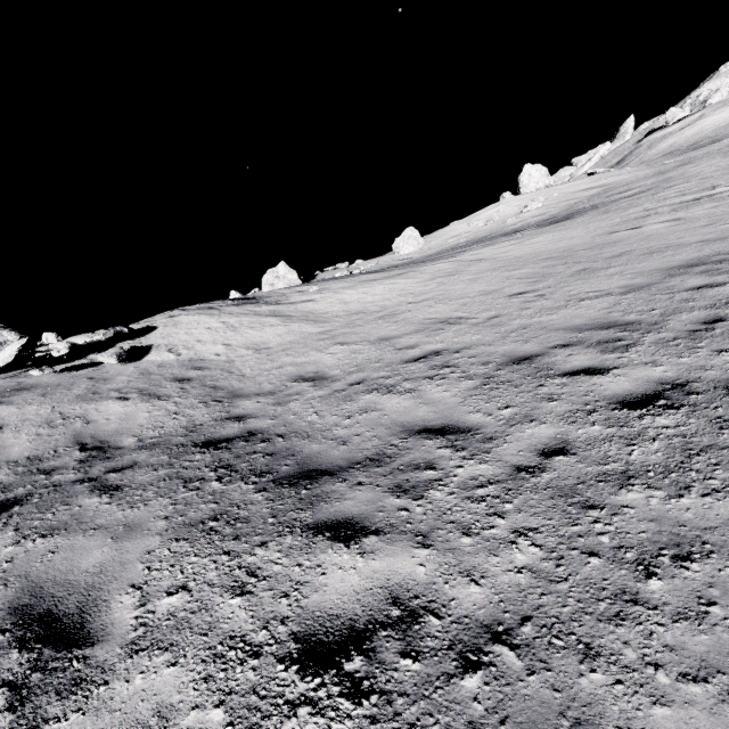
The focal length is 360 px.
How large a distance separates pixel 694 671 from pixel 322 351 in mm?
8780

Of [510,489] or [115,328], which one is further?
[115,328]

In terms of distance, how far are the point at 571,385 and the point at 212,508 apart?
190 inches

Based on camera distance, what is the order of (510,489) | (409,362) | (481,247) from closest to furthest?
(510,489) < (409,362) < (481,247)

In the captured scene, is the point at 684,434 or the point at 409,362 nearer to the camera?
the point at 684,434

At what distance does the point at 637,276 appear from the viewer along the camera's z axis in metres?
8.87

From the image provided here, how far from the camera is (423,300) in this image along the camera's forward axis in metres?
13.1

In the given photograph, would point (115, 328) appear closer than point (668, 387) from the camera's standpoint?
No

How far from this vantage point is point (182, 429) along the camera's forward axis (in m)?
6.79

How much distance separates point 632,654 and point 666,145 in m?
90.3

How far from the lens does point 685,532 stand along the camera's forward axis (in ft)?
8.55

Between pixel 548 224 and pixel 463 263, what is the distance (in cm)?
962

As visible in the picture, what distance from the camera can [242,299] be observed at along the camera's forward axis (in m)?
20.1

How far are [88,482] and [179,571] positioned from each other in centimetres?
304

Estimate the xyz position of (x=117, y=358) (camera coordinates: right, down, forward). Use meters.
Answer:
(-7.58, -0.19, 11.21)

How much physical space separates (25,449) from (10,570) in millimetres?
3839

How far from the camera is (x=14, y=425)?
24.2ft

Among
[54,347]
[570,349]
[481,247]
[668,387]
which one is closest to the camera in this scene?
[668,387]

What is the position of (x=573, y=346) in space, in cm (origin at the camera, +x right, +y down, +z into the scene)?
(356, -30, 621)

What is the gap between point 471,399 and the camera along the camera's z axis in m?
5.42

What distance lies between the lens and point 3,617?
3.16 m

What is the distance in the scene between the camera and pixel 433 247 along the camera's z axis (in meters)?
35.8

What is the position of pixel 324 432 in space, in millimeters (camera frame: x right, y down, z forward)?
(-633, 1061, 5707)
